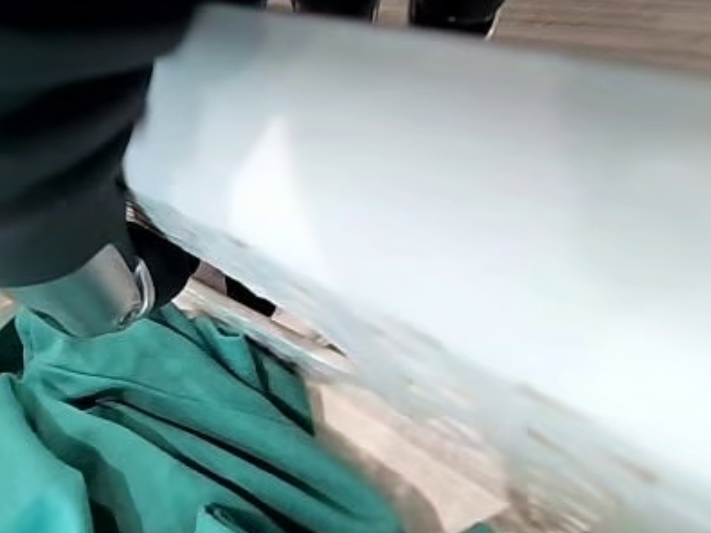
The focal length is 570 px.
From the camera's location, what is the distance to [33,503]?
0.138 metres

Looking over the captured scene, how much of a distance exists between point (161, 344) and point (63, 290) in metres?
0.105

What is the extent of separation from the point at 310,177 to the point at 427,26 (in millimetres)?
55

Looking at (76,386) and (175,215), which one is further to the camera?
(76,386)

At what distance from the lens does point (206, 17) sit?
61 millimetres

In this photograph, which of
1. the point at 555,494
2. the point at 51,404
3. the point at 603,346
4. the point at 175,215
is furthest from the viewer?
the point at 51,404

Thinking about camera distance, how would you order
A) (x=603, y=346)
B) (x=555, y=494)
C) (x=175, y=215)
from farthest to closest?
(x=555, y=494) → (x=175, y=215) → (x=603, y=346)

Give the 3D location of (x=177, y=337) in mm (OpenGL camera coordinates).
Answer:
(-57, -23, -176)

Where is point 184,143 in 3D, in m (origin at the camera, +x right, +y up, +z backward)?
(-0.019, 0.014, -0.063)

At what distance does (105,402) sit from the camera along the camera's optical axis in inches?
6.31

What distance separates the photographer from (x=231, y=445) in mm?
166

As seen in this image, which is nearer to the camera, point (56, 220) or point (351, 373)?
point (56, 220)

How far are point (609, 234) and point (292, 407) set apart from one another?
0.495ft

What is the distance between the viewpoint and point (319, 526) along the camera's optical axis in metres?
0.158

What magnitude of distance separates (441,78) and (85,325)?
62 millimetres

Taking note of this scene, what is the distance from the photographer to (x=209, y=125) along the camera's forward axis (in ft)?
0.202

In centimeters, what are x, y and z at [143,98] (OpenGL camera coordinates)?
(-2.4, 1.9, -6.2)

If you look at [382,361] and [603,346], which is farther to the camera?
[382,361]

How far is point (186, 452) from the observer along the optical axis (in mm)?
156

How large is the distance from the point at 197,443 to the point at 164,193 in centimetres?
11.4

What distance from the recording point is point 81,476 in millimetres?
143

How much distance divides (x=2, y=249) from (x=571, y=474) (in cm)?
7.7

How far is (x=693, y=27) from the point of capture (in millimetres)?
650
